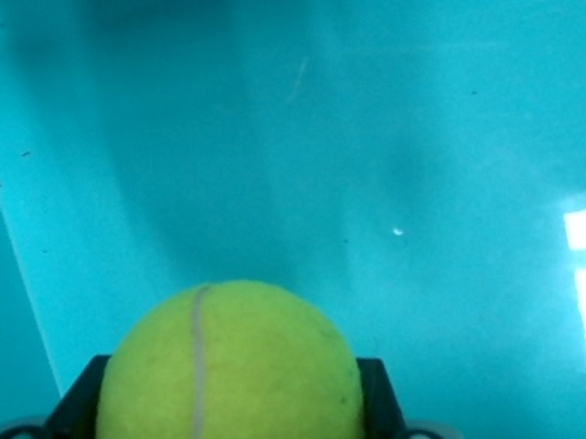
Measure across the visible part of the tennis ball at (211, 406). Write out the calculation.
True span ~ 5.9 cm
Endpoints: (99, 406), (361, 406)
Apparent span = 361 - 99 = 262 px
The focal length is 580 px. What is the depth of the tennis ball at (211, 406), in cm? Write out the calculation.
Depth = focal length * true span / apparent span = 580 * 5.9 / 262 = 13.1 cm
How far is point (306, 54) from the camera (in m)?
0.192
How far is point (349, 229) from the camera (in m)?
0.200
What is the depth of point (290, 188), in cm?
20.3
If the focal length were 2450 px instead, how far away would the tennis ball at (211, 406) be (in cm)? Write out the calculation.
Depth = focal length * true span / apparent span = 2450 * 5.9 / 262 = 55.2 cm
